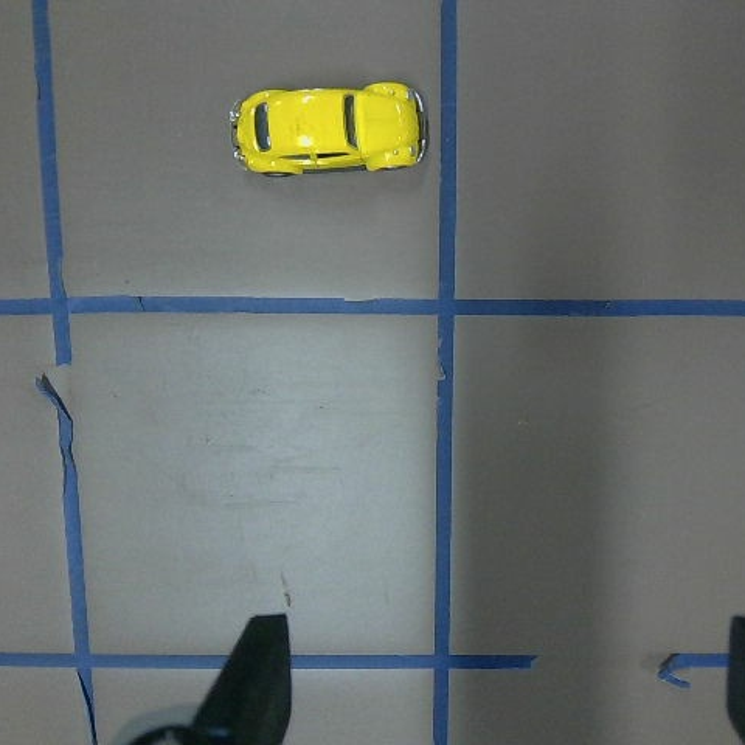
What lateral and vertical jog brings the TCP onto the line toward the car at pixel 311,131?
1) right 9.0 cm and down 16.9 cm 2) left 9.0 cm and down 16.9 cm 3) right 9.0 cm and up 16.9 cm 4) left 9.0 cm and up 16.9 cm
4
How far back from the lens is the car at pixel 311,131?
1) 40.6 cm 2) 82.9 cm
1
